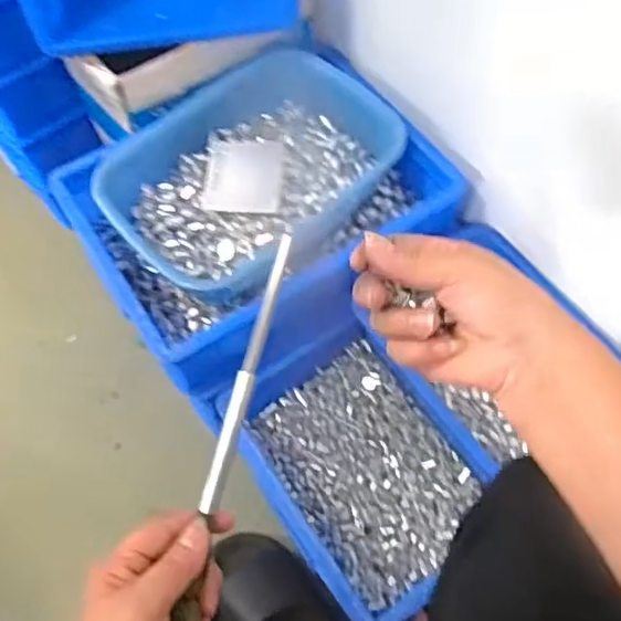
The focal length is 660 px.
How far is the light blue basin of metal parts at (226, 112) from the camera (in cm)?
80.9
